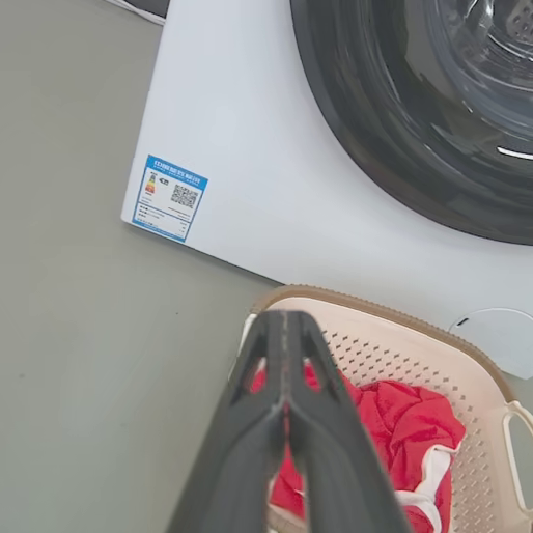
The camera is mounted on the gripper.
**What should the robot do to move the white washing machine @ (508, 92) to where the printed label @ (172, 189) is? Give the distances along the camera's left/right, up/down and forward/back.
[A] 341 mm left, 65 mm down and 131 mm forward
[B] 341 mm right, 65 mm up and 131 mm forward
[C] 341 mm left, 65 mm up and 131 mm forward
[D] 341 mm right, 65 mm down and 131 mm forward**
A

**Please state whether the white washing machine @ (508, 92) is down or up from the cream perforated plastic laundry basket @ (389, 346) in the image frame.
[A] down
[B] up**
B

**Direction check: does moving the cream perforated plastic laundry basket @ (389, 346) to the white washing machine @ (508, 92) mean going left or right in the image?
[A] right
[B] left**
A

**Compared with 42 mm, is the printed label narrower?
[A] Yes
[B] No**
B

